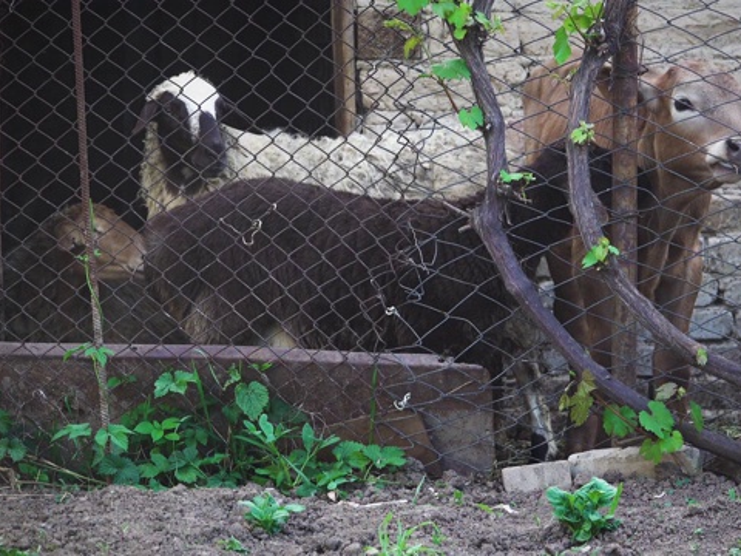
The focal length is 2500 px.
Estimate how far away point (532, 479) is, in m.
8.141
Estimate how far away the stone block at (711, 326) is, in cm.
1186.7
